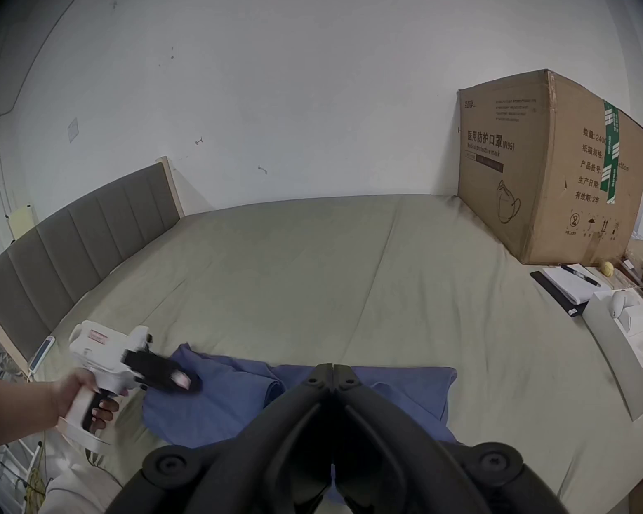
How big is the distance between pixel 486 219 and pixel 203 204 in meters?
1.363

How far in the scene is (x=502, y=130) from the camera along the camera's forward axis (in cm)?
49.1

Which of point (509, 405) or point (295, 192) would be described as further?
point (295, 192)

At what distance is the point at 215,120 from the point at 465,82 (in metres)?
1.169

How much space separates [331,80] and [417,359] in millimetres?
1041

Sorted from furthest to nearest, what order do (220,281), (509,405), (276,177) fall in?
1. (276,177)
2. (220,281)
3. (509,405)

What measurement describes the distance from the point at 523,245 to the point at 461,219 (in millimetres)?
282

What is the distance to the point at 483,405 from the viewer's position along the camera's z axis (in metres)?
0.218

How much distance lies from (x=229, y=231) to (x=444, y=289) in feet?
2.504

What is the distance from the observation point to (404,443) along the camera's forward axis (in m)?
0.049

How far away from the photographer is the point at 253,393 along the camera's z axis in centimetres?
26.7

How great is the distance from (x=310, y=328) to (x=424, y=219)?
558 mm

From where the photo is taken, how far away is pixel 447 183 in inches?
37.85

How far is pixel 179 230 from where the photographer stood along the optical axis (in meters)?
1.020

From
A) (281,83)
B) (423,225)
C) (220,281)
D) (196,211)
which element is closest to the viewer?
(220,281)

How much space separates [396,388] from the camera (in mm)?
252

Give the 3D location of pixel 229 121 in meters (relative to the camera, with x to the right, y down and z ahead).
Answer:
(-0.446, -0.657, 0.963)

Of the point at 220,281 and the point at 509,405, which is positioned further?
the point at 220,281

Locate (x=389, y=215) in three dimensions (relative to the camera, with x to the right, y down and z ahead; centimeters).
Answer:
(23.5, -14.6, 78.9)

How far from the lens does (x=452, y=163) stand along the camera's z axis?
912 millimetres

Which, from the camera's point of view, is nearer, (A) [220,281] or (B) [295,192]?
(A) [220,281]

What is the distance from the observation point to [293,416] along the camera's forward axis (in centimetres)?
6.6

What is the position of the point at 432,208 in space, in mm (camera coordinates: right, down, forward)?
(422, -189, 817)
